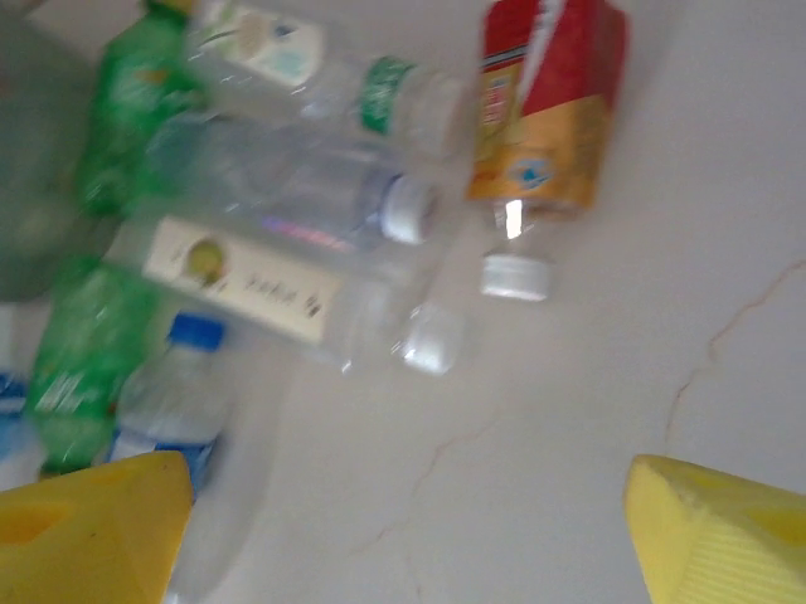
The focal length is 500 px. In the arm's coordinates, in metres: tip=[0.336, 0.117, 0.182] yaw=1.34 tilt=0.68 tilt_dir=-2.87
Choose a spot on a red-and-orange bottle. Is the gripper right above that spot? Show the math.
Red-and-orange bottle: pixel (548, 113)
Going straight down, the gripper lands at: (527, 405)
Error right in the image ~ 0.019 m
Error up in the image ~ 0.123 m
Image right, in the arm's axes = (cos(yaw), sin(yaw)) = (cos(1.34), sin(1.34)) = (0.229, 0.973)
Image up, in the arm's axes = (-sin(yaw), cos(yaw)) = (-0.973, 0.229)
Move = error right * image right + error up * image up = 0.019 * (0.229, 0.973) + 0.123 * (-0.973, 0.229) = (-0.115, 0.047) m
Goal = tip + move = (0.336, 0.117) + (-0.115, 0.047) = (0.221, 0.164) m
Distance to move = sqrt((-0.115)**2 + 0.047**2) = 0.124 m
Lined up (within 0.02 m)? 0.124 >= 0.02, so no
